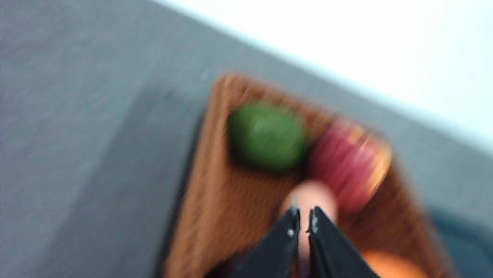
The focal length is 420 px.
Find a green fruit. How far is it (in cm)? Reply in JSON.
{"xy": [268, 138], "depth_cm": 36.7}
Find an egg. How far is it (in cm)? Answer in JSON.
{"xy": [311, 194], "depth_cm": 33.9}
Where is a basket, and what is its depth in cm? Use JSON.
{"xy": [231, 203], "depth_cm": 34.0}
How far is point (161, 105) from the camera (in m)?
0.435
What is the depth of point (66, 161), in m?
0.312
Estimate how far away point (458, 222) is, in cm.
53.1
